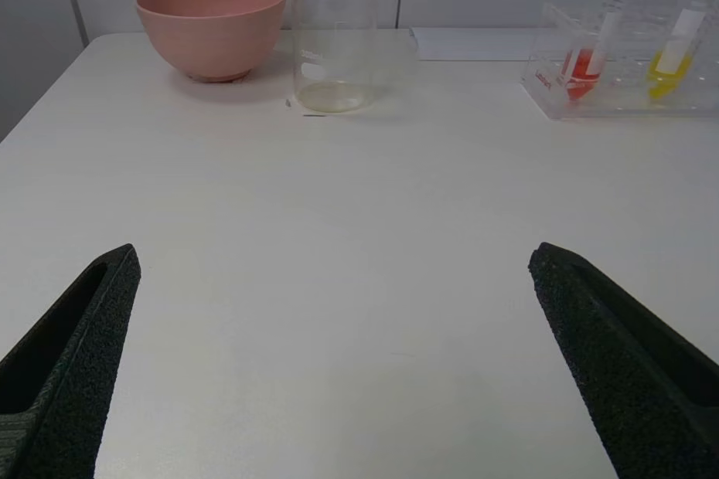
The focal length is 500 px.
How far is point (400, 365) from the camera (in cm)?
25.8
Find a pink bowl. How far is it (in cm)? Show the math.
Position in the image: (212, 35)
Edge pixels: (151, 41), (276, 41)
Size in pixels = 276 - 151 = 125 px
Real size ≈ 12.2 cm
Depth = focal length × real size / size in pixels = 500 × 12.2 / 125 = 48.8 cm
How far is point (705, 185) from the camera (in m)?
0.367
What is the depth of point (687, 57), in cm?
41.5
